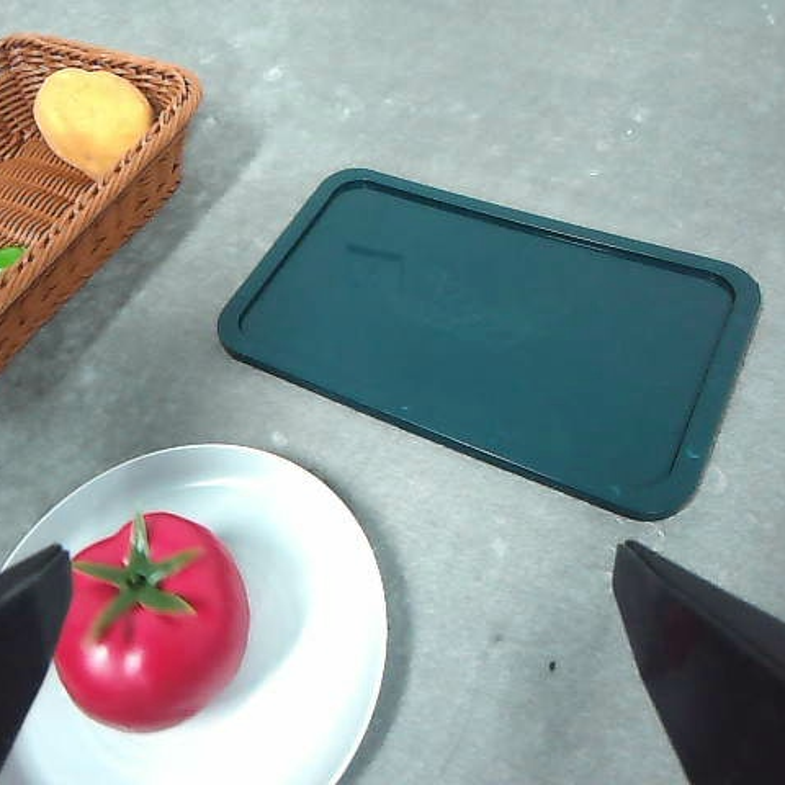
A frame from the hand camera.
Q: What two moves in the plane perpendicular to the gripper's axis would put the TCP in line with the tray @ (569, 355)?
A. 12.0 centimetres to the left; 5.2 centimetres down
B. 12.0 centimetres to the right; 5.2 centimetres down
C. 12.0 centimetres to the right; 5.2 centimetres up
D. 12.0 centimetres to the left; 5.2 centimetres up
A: B
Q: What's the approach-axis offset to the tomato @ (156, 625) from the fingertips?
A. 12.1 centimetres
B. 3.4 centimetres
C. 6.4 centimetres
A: A
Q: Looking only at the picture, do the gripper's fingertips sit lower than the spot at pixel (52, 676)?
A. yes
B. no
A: B
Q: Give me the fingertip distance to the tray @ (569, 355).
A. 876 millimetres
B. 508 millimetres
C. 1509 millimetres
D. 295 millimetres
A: D
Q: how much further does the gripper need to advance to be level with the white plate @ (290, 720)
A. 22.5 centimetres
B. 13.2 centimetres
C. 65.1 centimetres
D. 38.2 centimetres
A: B
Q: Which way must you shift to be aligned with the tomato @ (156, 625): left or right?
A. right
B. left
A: B
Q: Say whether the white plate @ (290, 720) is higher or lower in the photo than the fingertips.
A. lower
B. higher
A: A
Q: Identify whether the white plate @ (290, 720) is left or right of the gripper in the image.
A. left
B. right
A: A
